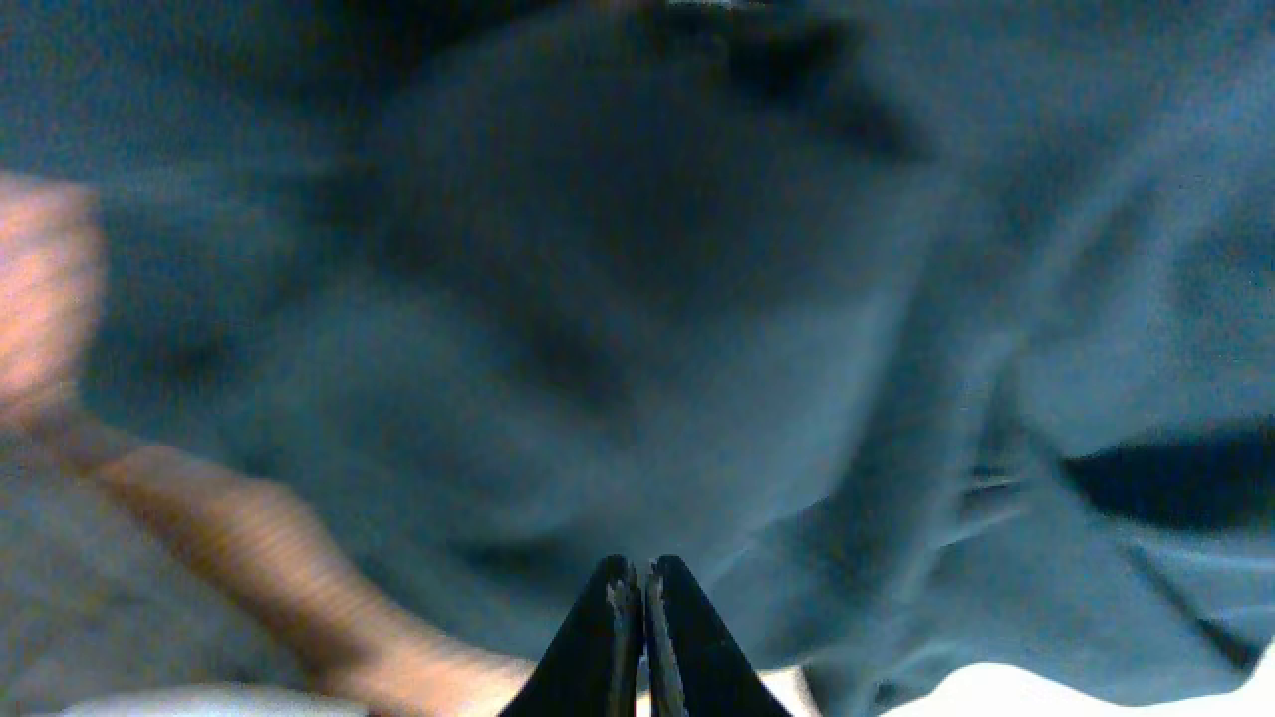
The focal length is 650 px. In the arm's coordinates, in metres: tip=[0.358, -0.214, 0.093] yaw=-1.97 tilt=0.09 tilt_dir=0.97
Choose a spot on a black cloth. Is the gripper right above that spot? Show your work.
Black cloth: pixel (670, 281)
Spot straight below the gripper: (666, 363)
Offset right in the image ≈ 0.001 m
Offset up in the image ≈ 0.021 m
Image right, in the arm's axes = (cos(yaw), sin(yaw)) = (cos(-1.97), sin(-1.97)) = (-0.389, -0.921)
Image up, in the arm's axes = (-sin(yaw), cos(yaw)) = (0.921, -0.389)
Move = offset right × image right + offset up × image up = 0.001 × (-0.389, -0.921) + 0.021 × (0.921, -0.389) = (0.019, -0.009) m
Target = tip + move = (0.358, -0.214) + (0.019, -0.009) = (0.377, -0.223) m
Length of the move = √(0.019² + (-0.009)²) = 0.021 m
Lined up (within 0.02 m)? 0.021 ≥ 0.02, so no
